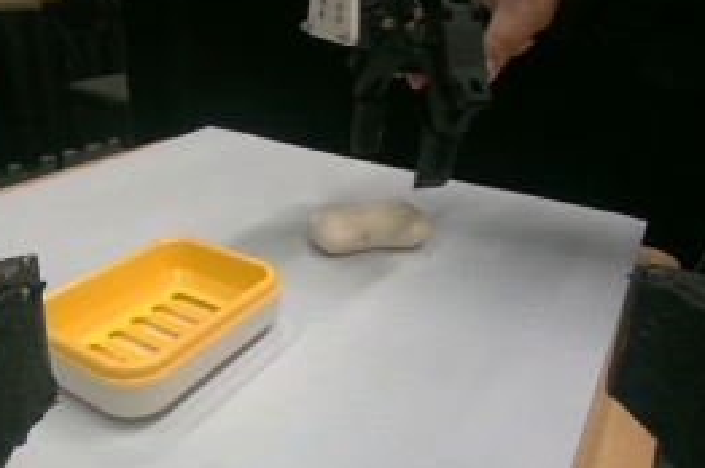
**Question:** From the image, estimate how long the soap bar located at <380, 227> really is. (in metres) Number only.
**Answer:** 0.094

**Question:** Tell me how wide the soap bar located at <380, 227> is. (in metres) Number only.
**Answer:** 0.033

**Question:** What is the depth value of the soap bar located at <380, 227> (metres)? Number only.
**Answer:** 0.443

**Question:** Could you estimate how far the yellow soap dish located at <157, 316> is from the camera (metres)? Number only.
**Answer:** 0.347

